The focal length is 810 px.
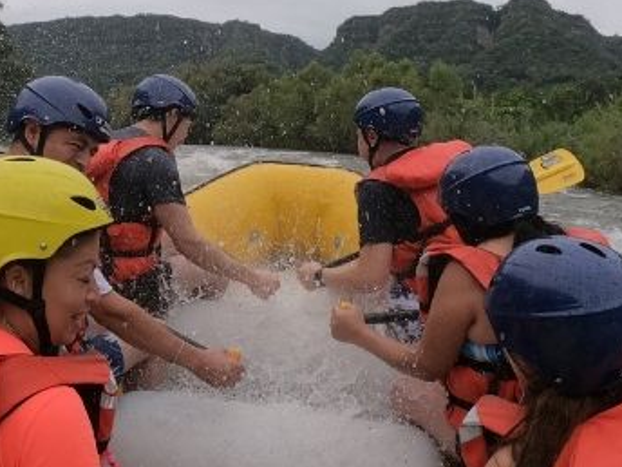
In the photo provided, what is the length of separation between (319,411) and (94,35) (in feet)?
68.5

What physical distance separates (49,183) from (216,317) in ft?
7.20

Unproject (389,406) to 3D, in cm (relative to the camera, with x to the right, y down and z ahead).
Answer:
(31, 68, 311)

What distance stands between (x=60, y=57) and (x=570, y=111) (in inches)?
542

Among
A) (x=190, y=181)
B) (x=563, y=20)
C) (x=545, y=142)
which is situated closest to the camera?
(x=190, y=181)

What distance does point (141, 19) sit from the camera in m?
28.4

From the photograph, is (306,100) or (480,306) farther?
(306,100)

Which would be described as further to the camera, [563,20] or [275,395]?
[563,20]

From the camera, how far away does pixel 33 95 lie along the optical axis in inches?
135

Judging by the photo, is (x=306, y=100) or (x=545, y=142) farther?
(x=306, y=100)

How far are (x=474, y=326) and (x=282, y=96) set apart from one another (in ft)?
66.3

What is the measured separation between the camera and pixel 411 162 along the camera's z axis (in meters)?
3.45

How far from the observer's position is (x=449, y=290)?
251cm

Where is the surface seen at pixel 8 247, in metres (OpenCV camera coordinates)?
(-0.62, 0.03, 1.74)

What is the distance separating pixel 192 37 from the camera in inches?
1392

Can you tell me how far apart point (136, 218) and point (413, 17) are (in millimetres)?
52476

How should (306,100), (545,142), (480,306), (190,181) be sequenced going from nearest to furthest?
1. (480,306)
2. (190,181)
3. (545,142)
4. (306,100)

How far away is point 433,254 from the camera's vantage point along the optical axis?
8.53ft

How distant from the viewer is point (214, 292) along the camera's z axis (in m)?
4.30

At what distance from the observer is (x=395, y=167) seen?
3.46 m

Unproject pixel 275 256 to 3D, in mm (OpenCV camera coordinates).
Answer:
(-224, 154, 5403)

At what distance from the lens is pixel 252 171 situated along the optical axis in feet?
18.0

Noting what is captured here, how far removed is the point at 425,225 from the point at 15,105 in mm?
1787
